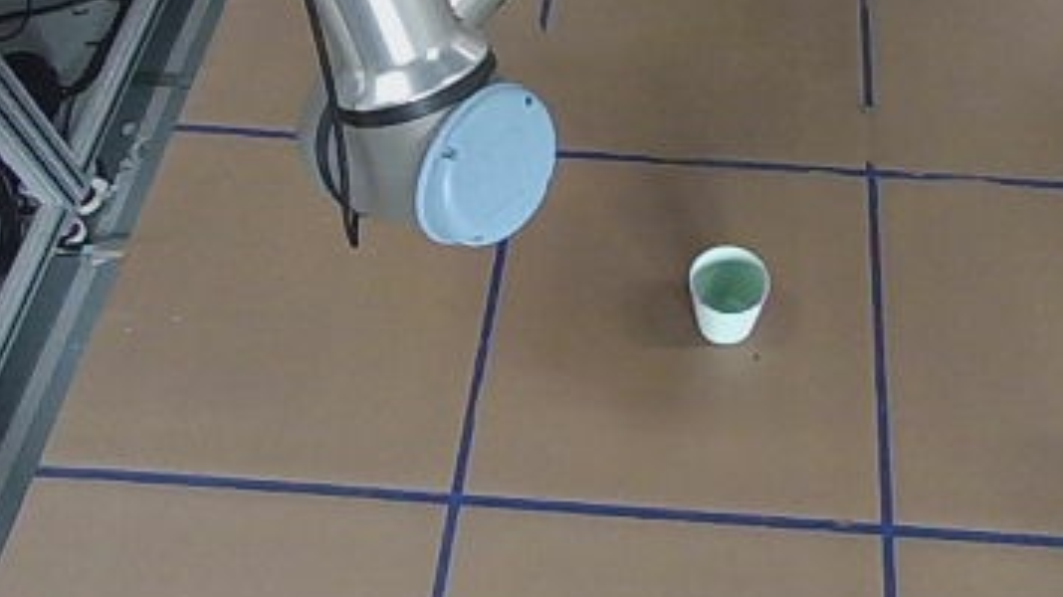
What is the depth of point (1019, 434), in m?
1.060
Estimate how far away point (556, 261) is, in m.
1.170
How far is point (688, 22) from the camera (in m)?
1.372
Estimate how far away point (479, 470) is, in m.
1.038
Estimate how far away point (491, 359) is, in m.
1.106
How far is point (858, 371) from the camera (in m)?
1.096
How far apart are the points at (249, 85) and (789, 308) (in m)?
0.689
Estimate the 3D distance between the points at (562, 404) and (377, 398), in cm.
18.2
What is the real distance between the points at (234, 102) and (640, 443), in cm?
63.7
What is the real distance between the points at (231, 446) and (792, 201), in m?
0.624
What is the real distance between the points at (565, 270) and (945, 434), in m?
0.417
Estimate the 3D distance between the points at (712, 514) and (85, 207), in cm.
167.4
